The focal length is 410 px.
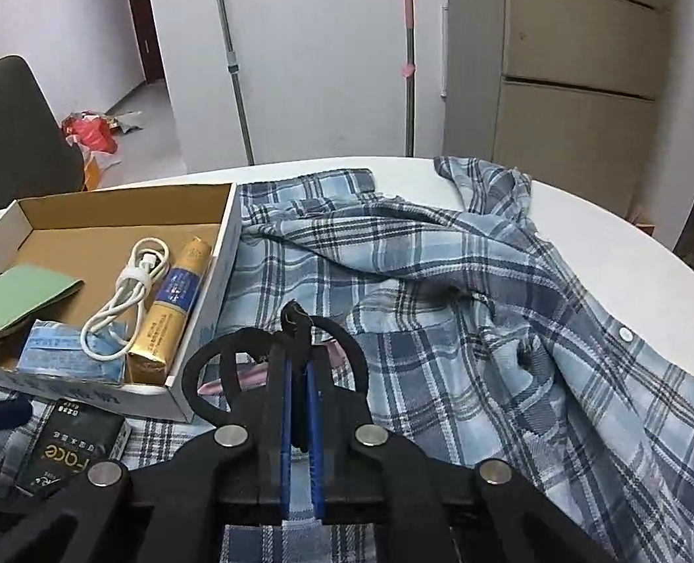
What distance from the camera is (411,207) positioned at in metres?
0.286

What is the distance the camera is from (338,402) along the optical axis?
9.8 cm

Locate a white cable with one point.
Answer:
(124, 300)

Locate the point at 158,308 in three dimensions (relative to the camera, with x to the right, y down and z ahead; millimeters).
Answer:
(-95, 15, 189)

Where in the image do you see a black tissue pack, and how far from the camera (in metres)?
(72, 454), 0.153 metres

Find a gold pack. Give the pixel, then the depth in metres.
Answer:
(167, 320), 0.186 metres

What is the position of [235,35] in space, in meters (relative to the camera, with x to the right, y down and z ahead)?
(-0.332, -0.774, 1.067)

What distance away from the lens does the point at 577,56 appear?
2.366ft

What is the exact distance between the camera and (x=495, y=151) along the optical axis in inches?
35.89

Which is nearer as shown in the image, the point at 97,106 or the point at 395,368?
the point at 395,368

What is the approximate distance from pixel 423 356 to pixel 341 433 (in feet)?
0.520

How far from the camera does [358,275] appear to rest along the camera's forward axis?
290 mm

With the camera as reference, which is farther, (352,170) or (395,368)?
(352,170)

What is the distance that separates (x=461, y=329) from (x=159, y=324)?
0.173 meters

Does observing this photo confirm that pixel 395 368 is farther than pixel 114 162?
No

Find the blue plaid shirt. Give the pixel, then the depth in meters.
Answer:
(522, 313), 0.216 meters

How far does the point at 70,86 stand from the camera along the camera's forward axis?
213.3cm

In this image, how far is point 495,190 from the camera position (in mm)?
339

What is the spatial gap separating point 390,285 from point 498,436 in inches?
4.65

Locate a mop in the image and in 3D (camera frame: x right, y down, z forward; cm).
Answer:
(226, 37), at (-35.6, -76.1, 105.5)

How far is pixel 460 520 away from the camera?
69mm

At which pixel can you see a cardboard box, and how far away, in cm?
(226, 234), 26.5 cm
